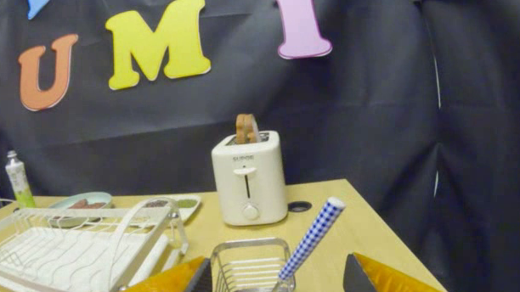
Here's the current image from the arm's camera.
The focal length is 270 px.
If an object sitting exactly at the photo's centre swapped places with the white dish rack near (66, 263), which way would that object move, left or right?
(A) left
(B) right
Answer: A
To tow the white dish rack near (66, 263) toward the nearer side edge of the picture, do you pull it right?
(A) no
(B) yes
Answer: A
